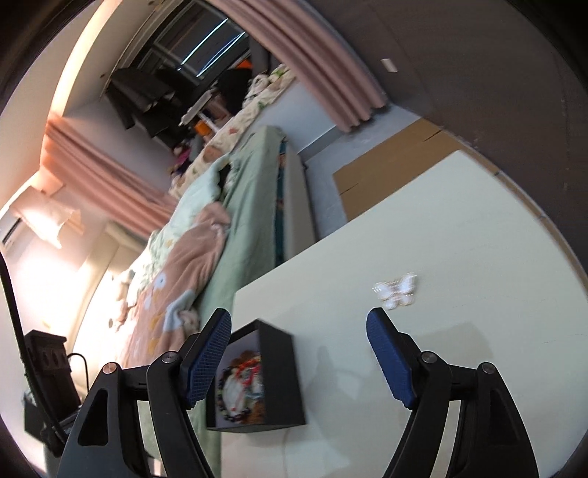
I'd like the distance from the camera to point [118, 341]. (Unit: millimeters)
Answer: Estimated at 1057 mm.
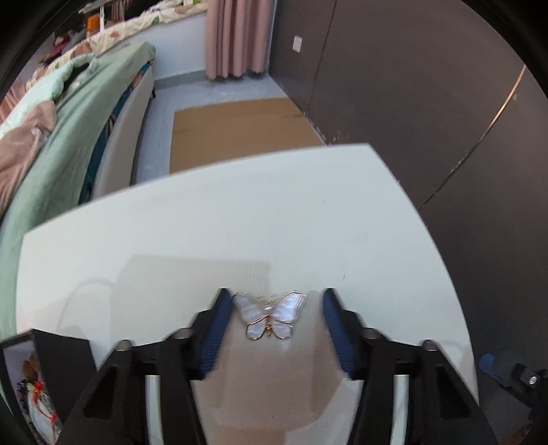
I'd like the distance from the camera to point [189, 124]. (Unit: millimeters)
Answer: Estimated at 871 mm.
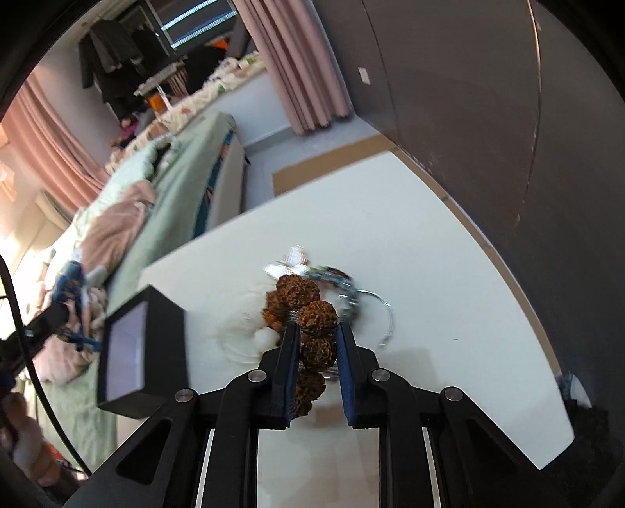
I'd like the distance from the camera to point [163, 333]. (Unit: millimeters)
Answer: Estimated at 192 mm.
